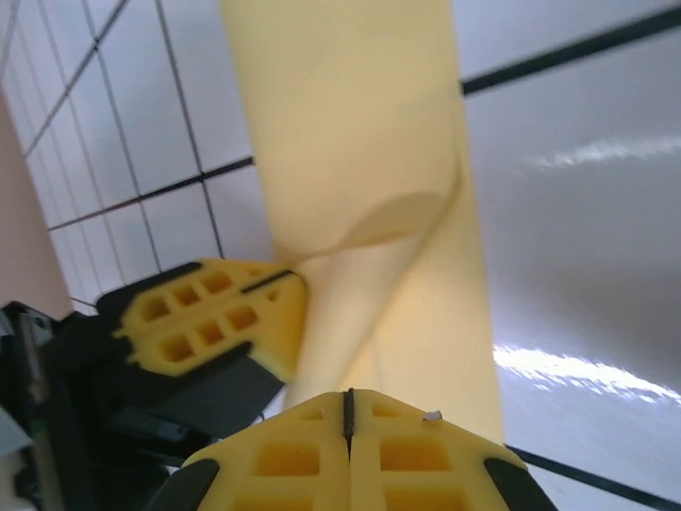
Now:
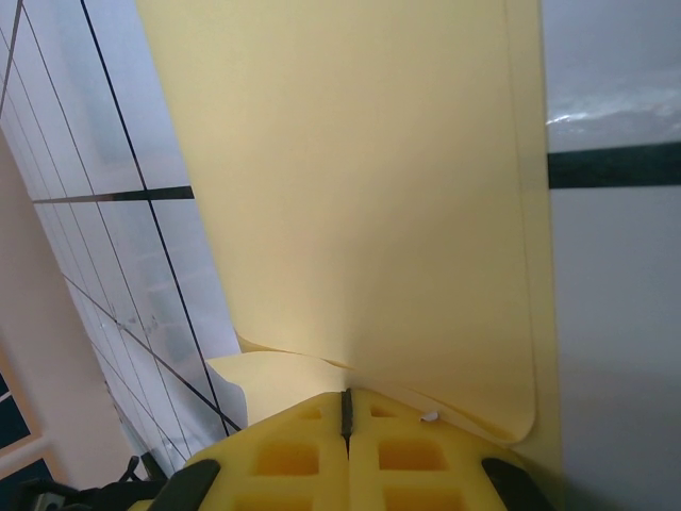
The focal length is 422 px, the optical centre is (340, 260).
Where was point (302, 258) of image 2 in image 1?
[334, 182]
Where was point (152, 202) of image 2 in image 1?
[206, 182]
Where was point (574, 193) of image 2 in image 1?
[479, 95]
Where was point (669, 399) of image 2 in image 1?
[529, 186]
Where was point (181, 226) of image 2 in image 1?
[232, 193]
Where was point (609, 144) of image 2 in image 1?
[490, 68]
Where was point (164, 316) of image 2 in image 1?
hidden
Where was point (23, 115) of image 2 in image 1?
[66, 143]
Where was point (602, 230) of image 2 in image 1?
[492, 109]
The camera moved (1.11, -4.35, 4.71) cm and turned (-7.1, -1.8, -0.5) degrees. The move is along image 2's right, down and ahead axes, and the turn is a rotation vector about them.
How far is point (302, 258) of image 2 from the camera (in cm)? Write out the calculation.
Match in image 1: (334, 182)
Lens distortion: small
With the camera's turn undone = (334, 182) rotated by (7.1, 1.8, 0.5) degrees = (348, 126)
Parallax in y = 126 - 258 = -132 px
Pixels from centre = 126 - 260 = -134 px
Depth = (focal length * move down - pixels from centre * move ahead) / parallax = (422 * (-4.35) - (-134) * 4.71) / (-132) = (-1835.7 - (-631.14)) / (-132) = -1204.56 / (-132) = 9.1 cm
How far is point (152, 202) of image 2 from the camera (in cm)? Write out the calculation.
Match in image 1: (206, 182)
Lens distortion: small
With the camera's turn undone = (206, 182) rotated by (7.1, 1.8, 0.5) degrees = (217, 126)
Parallax in y = 126 - 202 = -76 px
Pixels from centre = 126 - 260 = -134 px
Depth = (focal length * move down - pixels from centre * move ahead) / parallax = (422 * (-4.35) - (-134) * 4.71) / (-76) = (-1835.7 - (-631.14)) / (-76) = -1204.56 / (-76) = 15.8 cm
